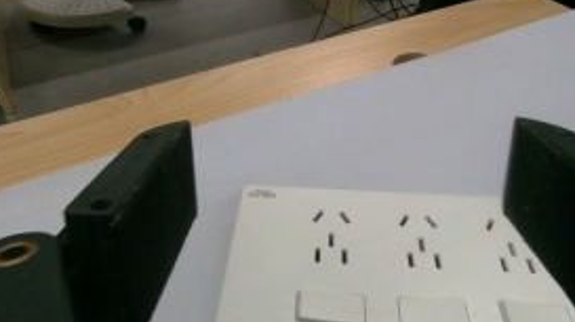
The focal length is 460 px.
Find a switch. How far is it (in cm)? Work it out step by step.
Location: (335, 308)
Endpoints: (297, 306), (364, 310)
Apparent span = √((364 - 297)² + (310 - 306)²) = 67 px
Actual span ≈ 2.9 cm
Depth = focal length · actual span / apparent span = 460 · 2.9 / 67 = 19.9 cm
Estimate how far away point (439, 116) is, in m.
0.336
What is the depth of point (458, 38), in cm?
46.6
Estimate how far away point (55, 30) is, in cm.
170.0
